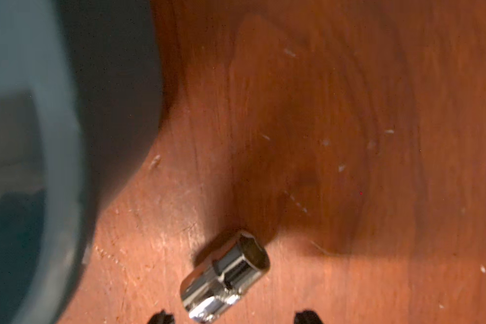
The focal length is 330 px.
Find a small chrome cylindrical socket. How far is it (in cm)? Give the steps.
Pixel: (221, 280)
Edges: (188, 313), (258, 243)
Size in the image = sqrt((258 - 188)**2 + (313 - 243)**2) = 99 px
Actual size ~ 3.1 cm
Distance = focal length * actual size / size in the image = 330 * 3.1 / 99 = 10.3 cm
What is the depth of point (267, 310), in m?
0.121
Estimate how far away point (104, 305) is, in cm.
13.1
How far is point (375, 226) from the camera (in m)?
0.107
